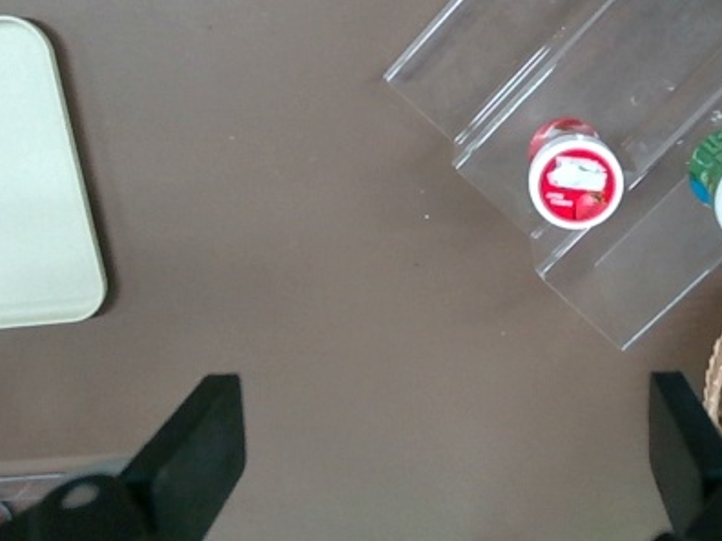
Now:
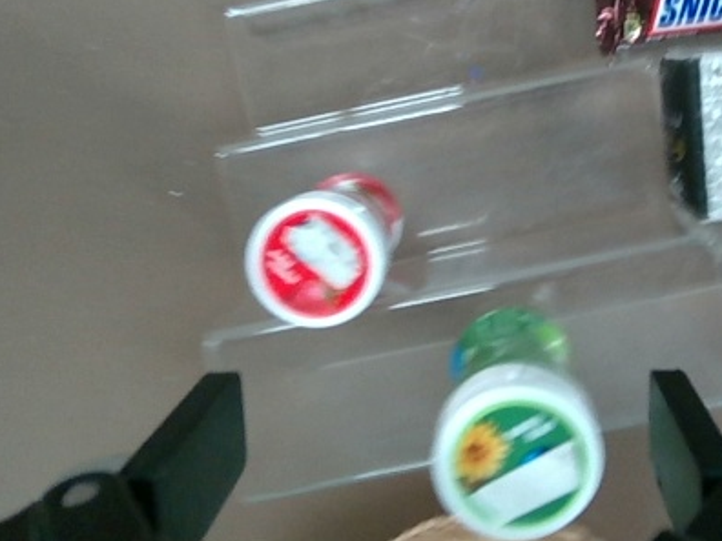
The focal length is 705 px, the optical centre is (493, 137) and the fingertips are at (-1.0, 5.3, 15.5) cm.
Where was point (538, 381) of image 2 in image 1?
out of view
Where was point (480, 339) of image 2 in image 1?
[704, 164]
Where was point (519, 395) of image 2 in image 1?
out of view
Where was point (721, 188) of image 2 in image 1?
out of view
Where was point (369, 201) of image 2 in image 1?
[575, 130]
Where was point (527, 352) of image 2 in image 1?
out of view
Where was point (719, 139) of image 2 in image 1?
out of view
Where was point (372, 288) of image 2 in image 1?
[620, 176]
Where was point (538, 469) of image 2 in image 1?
out of view
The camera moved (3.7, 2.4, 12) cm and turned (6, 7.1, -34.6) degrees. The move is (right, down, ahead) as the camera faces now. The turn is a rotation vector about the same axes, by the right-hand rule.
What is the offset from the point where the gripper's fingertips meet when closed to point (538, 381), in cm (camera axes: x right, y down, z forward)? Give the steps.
Match in image 1: out of view, so can't triangulate
Depth ≈ 23.5 cm
Right of the camera = (x − centre x) × depth / focal length = (538 − 493) × 23.5 / 705 = 1.5 cm
Down from the camera = (y − centre y) × depth / focal length = (381 − 137) × 23.5 / 705 = 8.1 cm
Offset = (right, down, depth) − fingertips = (1.5, 8.1, 23.5) − (-1.0, 5.3, 15.5) = (2.5, 2.8, 8.0) cm
Between the fingers? no
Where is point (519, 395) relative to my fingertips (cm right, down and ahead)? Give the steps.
Match in image 1: out of view, so can't triangulate
Depth ≈ 22.8 cm
Right of the camera = (x − centre x) × depth / focal length = (519 − 493) × 22.8 / 705 = 0.8 cm
Down from the camera = (y − centre y) × depth / focal length = (395 − 137) × 22.8 / 705 = 8.3 cm
Offset = (right, down, depth) − fingertips = (0.8, 8.3, 22.8) − (-1.0, 5.3, 15.5) = (1.8, 3.0, 7.3) cm
Between the fingers? no
